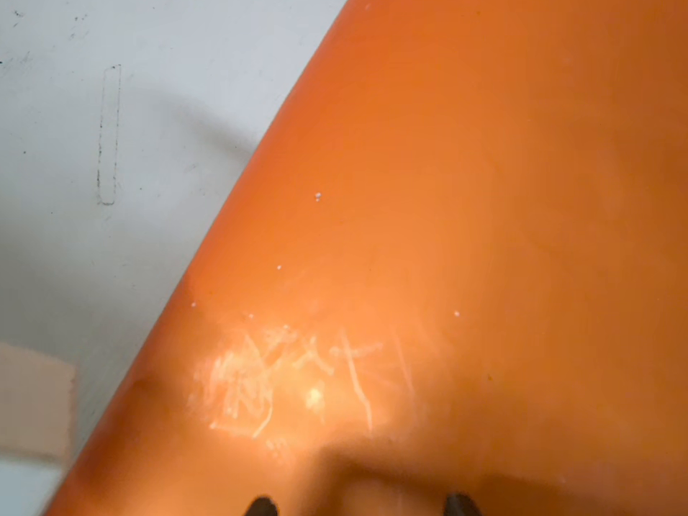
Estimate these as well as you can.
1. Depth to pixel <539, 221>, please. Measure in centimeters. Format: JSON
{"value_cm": 10.2}
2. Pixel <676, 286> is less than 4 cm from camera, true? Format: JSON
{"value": false}
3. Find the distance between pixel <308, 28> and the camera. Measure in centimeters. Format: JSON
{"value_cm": 25.5}
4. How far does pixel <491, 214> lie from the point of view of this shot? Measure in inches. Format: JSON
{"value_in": 4.1}
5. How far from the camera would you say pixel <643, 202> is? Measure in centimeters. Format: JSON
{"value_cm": 9.7}
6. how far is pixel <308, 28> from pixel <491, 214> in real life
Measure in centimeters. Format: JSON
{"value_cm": 19.0}
